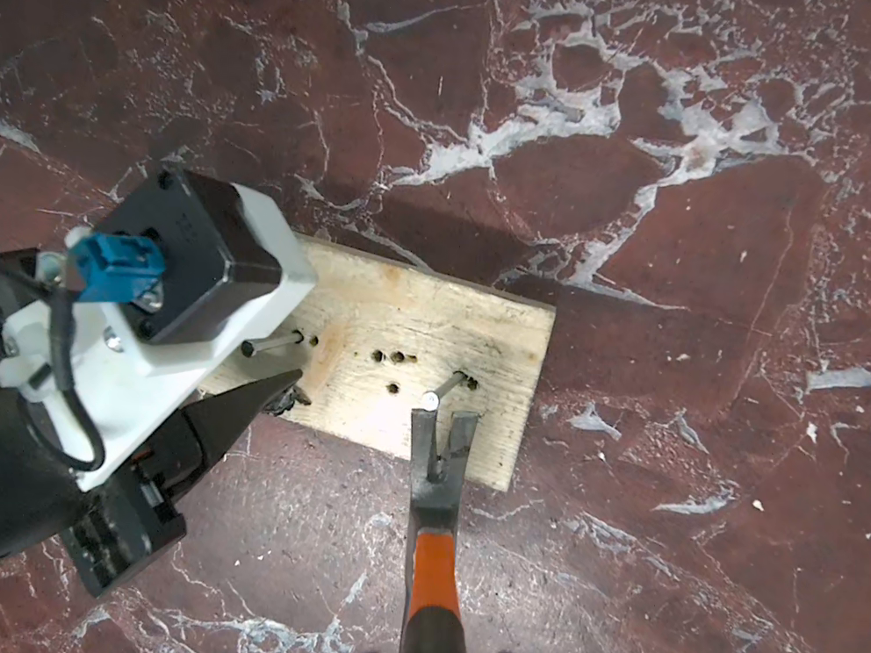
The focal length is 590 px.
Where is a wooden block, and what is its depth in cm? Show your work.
Position in the image: (386, 308)
Endpoints: (354, 440), (411, 268)
Apparent size = √((411 - 354)² + (440 - 268)²) = 181 px
Real size ≈ 7.9 cm
Distance = focal length × real size / apparent size = 590 × 7.9 / 181 = 25.8 cm
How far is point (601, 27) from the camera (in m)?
0.273
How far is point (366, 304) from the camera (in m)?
0.268
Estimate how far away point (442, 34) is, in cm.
28.7
